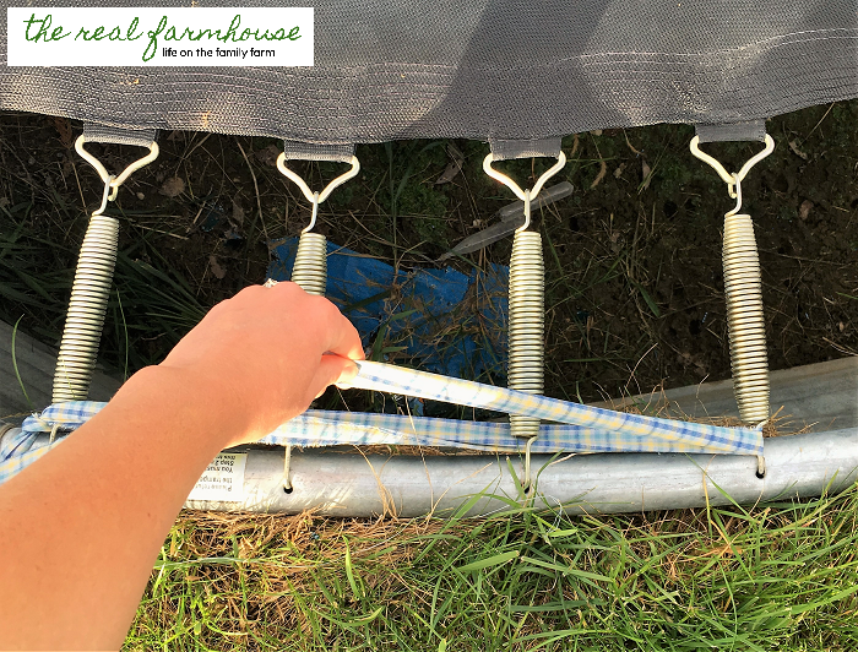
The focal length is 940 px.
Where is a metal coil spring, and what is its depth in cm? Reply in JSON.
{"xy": [527, 324], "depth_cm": 60.6}
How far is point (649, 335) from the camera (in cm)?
75.0
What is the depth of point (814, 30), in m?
0.621
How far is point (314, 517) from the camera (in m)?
0.606
